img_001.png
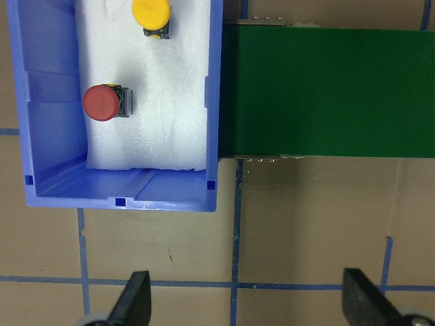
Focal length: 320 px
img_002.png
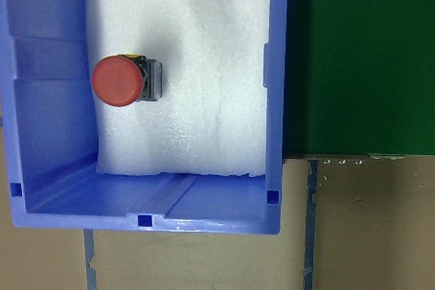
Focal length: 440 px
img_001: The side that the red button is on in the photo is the left.
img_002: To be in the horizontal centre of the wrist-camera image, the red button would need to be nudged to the right.
